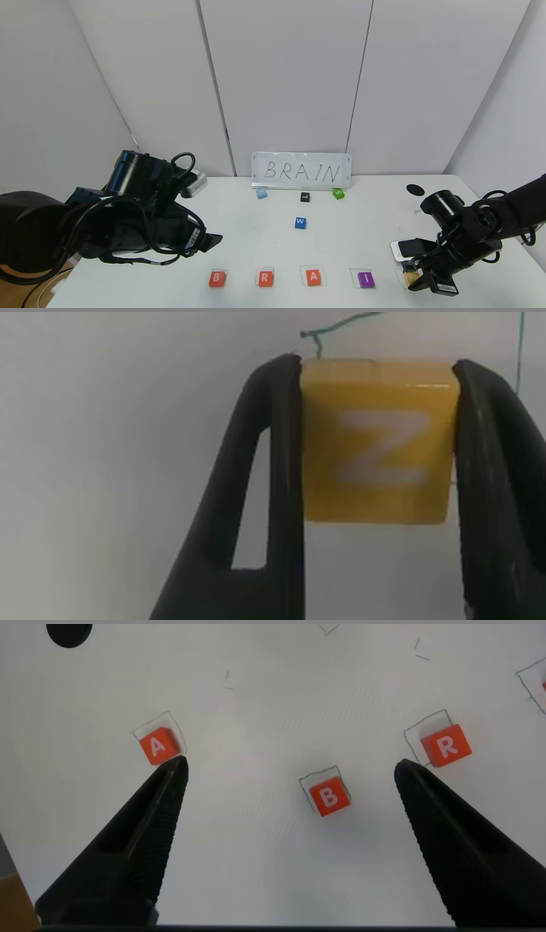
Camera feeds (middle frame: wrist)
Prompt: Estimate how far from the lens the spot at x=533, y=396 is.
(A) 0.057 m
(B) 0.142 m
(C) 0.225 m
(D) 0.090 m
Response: B

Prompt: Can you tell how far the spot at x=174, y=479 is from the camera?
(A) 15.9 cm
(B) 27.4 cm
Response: A

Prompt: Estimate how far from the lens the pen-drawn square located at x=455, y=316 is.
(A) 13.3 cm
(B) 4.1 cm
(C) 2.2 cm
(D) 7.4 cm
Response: A

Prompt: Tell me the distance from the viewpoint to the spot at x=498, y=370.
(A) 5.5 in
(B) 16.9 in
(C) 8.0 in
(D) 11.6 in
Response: A

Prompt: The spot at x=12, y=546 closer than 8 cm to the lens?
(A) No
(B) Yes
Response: A

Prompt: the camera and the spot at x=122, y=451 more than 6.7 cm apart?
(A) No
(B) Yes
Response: B

